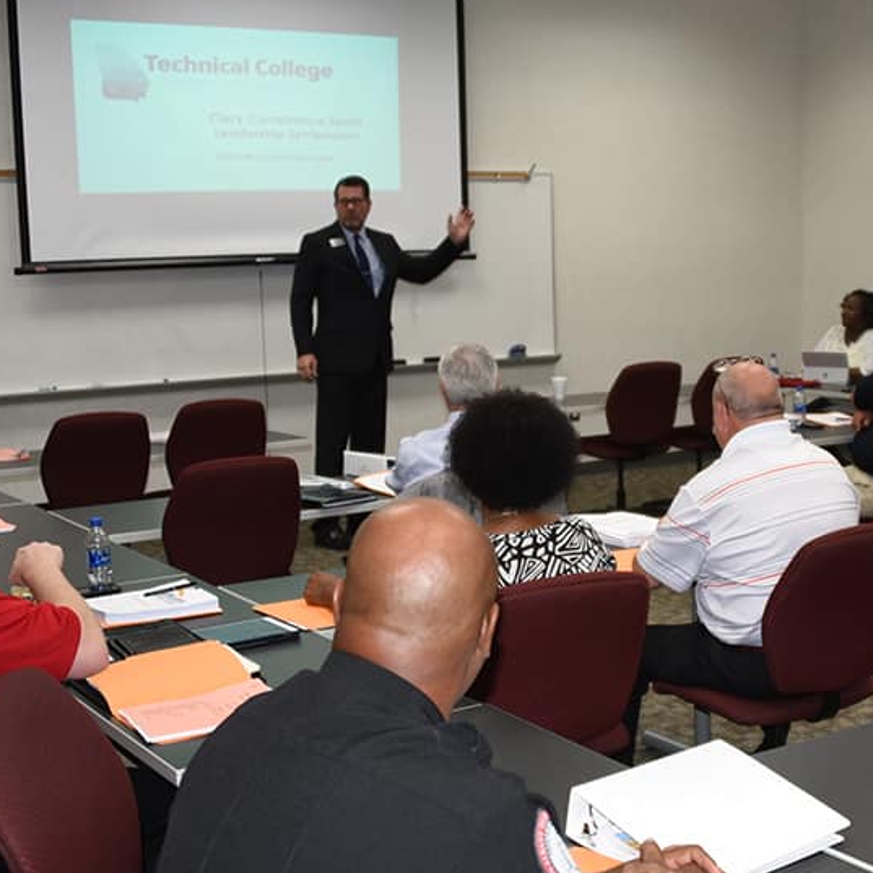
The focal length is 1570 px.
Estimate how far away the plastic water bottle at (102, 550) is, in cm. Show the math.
Endpoints: (97, 516), (101, 592)
Real size ~ 19.1 cm
Size in pixels = sqrt((101 - 97)**2 + (592 - 516)**2) = 76 px
Distance = focal length * real size / size in pixels = 1570 * 19.1 / 76 = 394.6 cm
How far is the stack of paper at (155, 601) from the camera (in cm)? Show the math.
Endpoints: (95, 612), (218, 595)
Real size ~ 28.3 cm
Size in pixels = sqrt((218 - 95)**2 + (612 - 595)**2) = 124 px
Distance = focal length * real size / size in pixels = 1570 * 28.3 / 124 = 358.3 cm
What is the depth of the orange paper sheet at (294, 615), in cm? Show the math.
Endpoints: (261, 603), (330, 629)
Real size ~ 16.7 cm
Size in pixels = sqrt((330 - 261)**2 + (629 - 603)**2) = 74 px
Distance = focal length * real size / size in pixels = 1570 * 16.7 / 74 = 354.3 cm
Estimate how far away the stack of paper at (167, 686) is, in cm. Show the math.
Endpoints: (122, 724), (227, 646)
Real size ~ 24.8 cm
Size in pixels = sqrt((227 - 122)**2 + (724 - 646)**2) = 131 px
Distance = focal length * real size / size in pixels = 1570 * 24.8 / 131 = 297.2 cm
